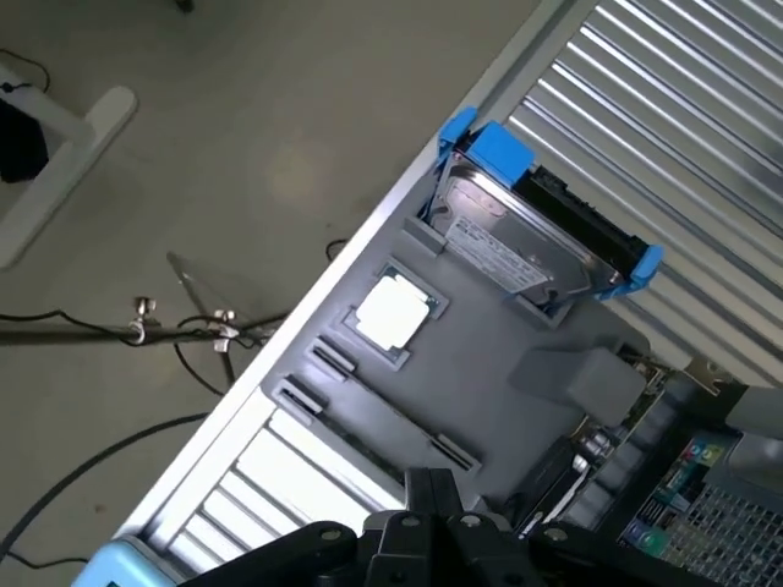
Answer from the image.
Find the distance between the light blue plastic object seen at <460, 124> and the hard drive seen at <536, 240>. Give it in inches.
Approx. 2.6 inches
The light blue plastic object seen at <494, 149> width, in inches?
Approx. 1.0 inches
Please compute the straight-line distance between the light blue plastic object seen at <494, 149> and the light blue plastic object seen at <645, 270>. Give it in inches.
Approx. 3.3 inches
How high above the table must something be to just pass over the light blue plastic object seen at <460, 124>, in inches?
Approx. 6.4 inches
